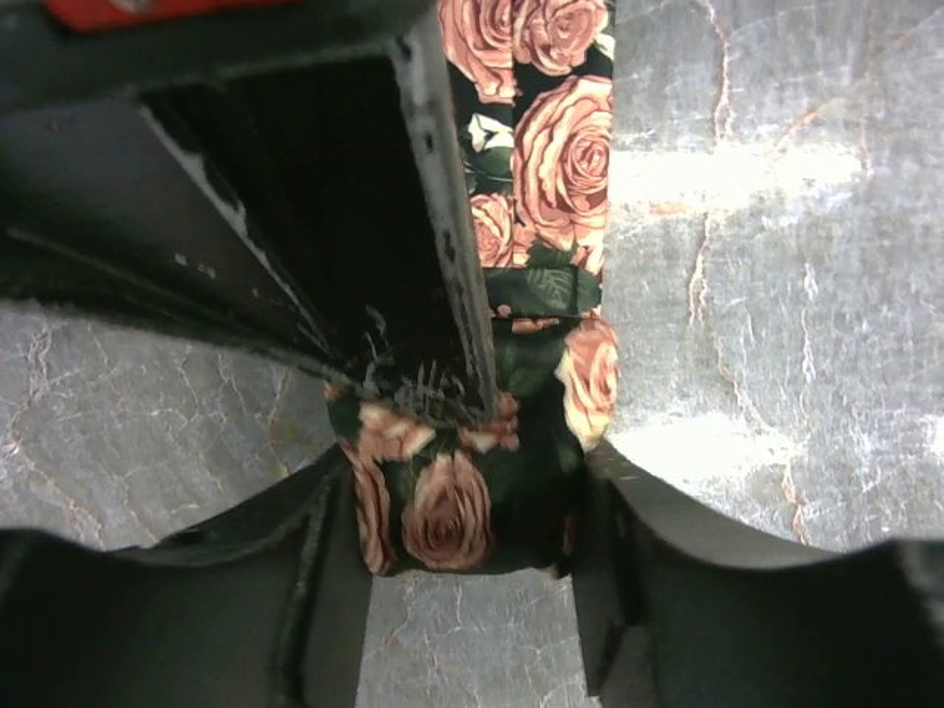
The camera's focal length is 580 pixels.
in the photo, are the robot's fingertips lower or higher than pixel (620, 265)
lower
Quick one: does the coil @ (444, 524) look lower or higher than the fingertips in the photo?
lower
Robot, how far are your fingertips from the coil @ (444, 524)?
1.6 inches
